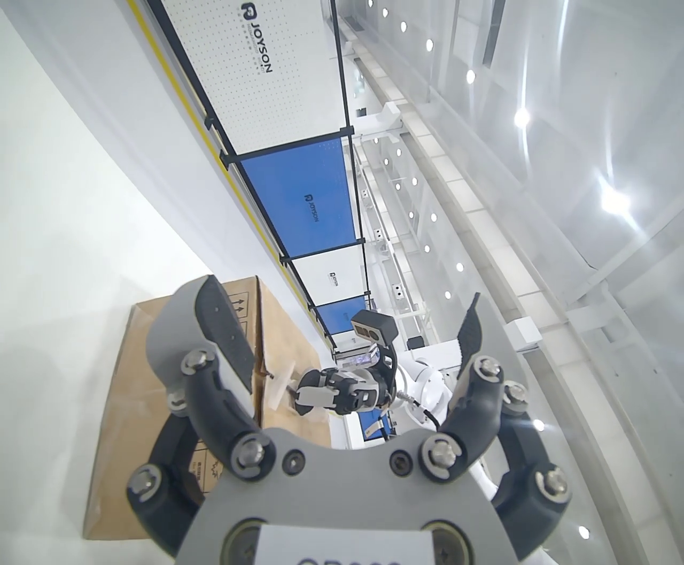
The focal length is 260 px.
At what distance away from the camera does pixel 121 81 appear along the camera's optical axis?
116.6 centimetres

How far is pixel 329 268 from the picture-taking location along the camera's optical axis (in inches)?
154.96

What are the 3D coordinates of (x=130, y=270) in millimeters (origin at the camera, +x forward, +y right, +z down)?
(316, -281, -15)

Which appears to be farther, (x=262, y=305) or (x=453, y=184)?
(x=453, y=184)

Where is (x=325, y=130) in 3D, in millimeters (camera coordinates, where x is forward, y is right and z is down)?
(2224, -210, -1343)

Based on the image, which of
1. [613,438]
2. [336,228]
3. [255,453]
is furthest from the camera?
[613,438]

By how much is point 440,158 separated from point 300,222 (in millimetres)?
6719

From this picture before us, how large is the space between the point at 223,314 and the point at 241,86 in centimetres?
239.3

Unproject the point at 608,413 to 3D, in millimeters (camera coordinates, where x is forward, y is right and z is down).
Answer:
(4206, 4691, 2367)

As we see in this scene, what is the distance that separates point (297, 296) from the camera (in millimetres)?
4130

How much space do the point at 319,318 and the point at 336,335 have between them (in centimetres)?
112.7

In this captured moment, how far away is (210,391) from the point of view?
0.07m

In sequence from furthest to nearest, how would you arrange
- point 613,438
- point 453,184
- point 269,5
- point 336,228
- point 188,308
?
1. point 453,184
2. point 613,438
3. point 336,228
4. point 269,5
5. point 188,308

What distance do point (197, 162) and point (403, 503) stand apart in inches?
89.11

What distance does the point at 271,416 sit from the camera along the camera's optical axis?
9.78 inches

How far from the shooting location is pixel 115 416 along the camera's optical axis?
0.23m

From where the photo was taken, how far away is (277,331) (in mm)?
319

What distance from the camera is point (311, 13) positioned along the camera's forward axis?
1.56 meters

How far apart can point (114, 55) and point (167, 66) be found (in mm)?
572

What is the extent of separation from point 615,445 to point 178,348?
6710mm

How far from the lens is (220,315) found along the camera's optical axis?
0.10m

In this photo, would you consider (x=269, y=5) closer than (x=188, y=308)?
No

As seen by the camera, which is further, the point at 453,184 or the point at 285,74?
the point at 453,184
